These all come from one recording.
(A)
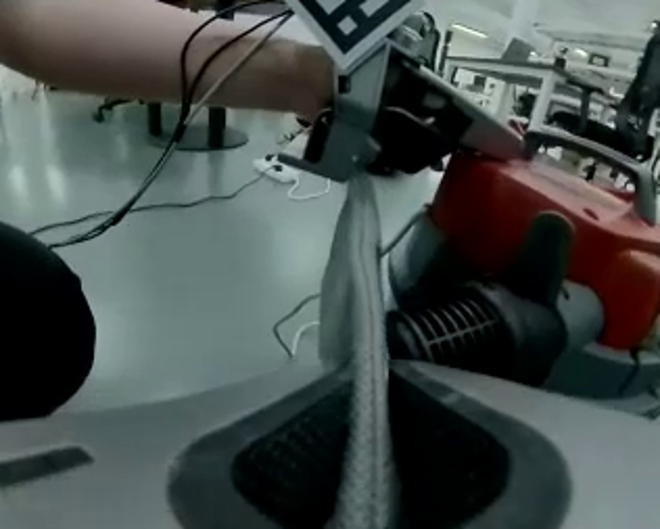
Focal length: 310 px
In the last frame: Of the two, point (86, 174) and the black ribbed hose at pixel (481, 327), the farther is point (86, 174).
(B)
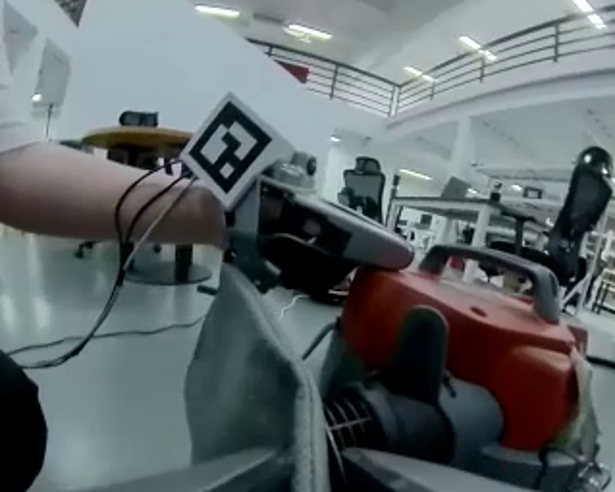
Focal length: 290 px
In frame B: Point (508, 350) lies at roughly 145 mm from the camera.
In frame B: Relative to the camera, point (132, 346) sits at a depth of 858 mm.
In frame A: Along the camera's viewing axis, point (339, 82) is 175 mm out.
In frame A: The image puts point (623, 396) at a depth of 170 mm.
